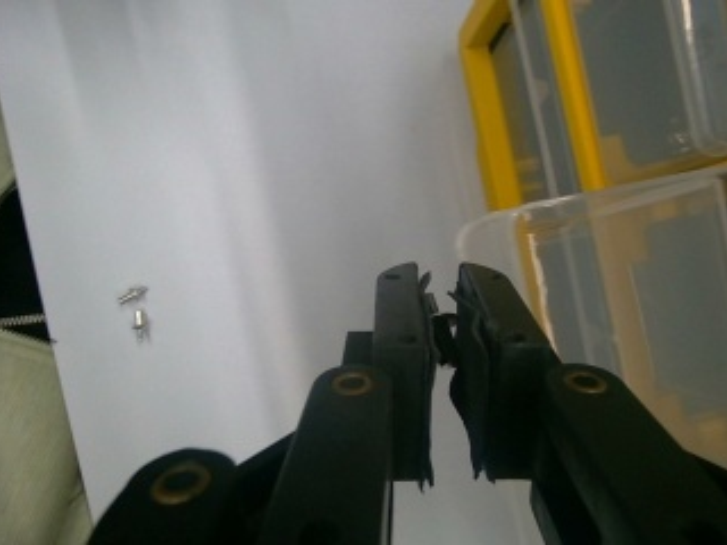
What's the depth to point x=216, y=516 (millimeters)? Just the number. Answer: 53
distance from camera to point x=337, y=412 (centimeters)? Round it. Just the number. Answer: 7
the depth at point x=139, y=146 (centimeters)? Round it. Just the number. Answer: 32
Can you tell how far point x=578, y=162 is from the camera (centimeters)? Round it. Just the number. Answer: 22
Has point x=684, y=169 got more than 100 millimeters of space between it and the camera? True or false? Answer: true
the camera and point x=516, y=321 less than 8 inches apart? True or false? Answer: true
